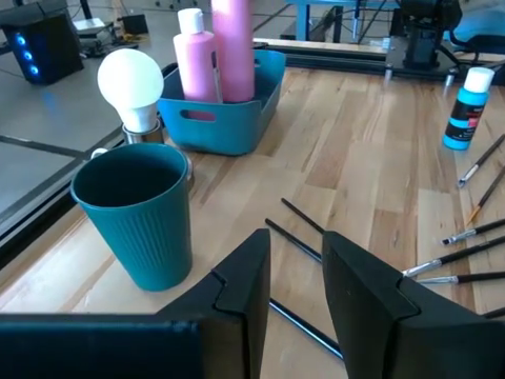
Say whether the white light bulb at 130,80 appears up or down from the dark teal cup at 128,184 in the image.
up
Could you check if the dark teal cup at 128,184 is to the left or right of the pink paint bottle at 236,68 in this image?
left
Relative to the white light bulb at 130,80, where is the pink paint bottle at 236,68 along the camera's left/right, up/down and forward/back axes? Measure in metres.
0.086 m to the right; 0.048 m up; 0.104 m forward
